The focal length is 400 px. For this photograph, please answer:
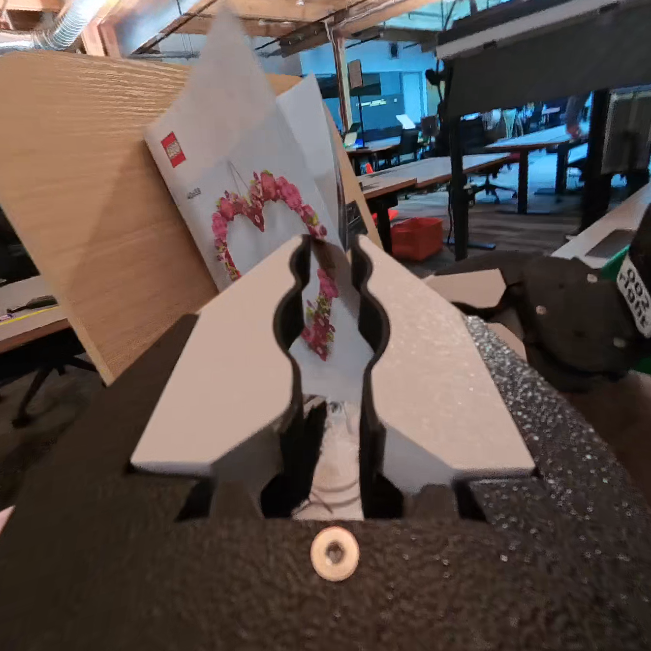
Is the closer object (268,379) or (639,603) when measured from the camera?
(639,603)

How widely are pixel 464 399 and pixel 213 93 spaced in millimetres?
161

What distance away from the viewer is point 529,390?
0.078 m

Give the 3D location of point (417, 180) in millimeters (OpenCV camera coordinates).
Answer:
(543, -864, 2223)

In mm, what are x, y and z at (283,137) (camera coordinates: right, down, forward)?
(-16, -72, 141)

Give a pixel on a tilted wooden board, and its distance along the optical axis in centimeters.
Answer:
[73,189], 18.2 centimeters

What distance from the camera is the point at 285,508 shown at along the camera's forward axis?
1.228 ft

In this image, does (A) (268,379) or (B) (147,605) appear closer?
(B) (147,605)

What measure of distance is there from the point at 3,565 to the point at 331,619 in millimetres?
43

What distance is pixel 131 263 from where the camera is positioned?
20.1 centimetres

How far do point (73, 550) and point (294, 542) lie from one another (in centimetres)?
3.0

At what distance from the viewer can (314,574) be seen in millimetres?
53

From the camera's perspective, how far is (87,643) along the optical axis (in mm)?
47

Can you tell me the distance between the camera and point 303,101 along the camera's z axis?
16.3cm

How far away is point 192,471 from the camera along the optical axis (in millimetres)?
66

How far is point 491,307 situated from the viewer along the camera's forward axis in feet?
0.760

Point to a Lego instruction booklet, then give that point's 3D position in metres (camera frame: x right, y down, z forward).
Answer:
(226,174), at (-0.046, -0.072, 0.177)
